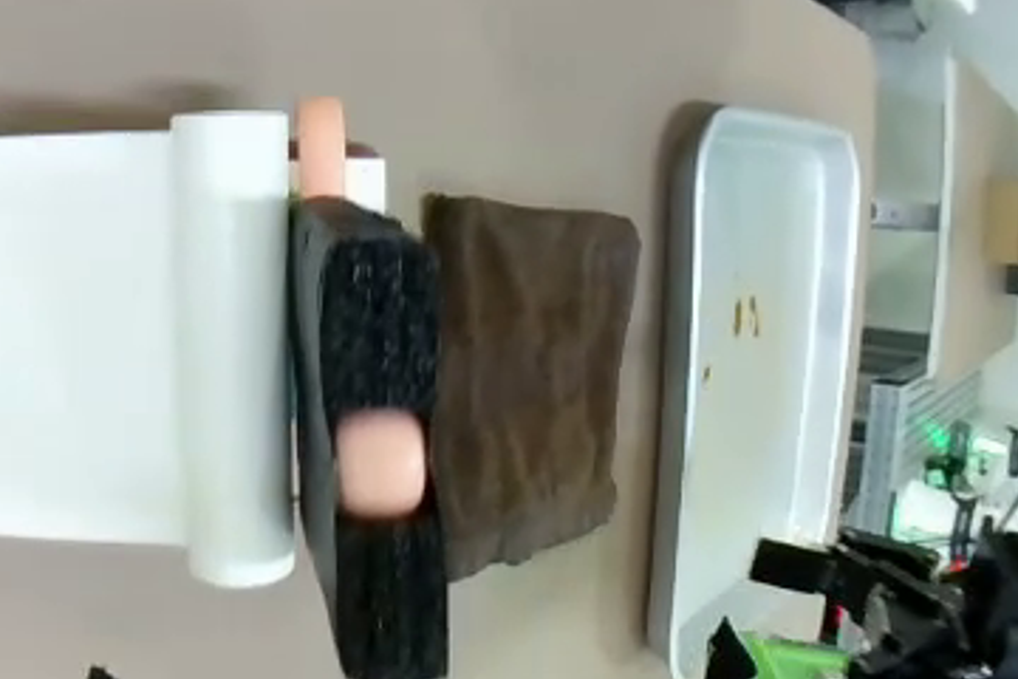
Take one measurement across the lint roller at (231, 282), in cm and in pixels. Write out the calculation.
True span ≈ 10.8 cm
Edge pixels: (228, 114), (237, 587)
Span in the image = √((237 - 228)² + (587 - 114)²) = 473 px
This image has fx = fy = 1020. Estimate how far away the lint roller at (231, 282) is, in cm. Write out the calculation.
Distance from the camera = focal length · true span / span in the image = 1020 · 10.8 / 473 = 23.3 cm
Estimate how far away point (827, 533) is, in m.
0.858
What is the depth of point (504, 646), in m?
0.505
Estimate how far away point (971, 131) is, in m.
1.847
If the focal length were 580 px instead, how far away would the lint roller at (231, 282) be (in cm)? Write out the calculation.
Distance from the camera = focal length · true span / span in the image = 580 · 10.8 / 473 = 13.2 cm
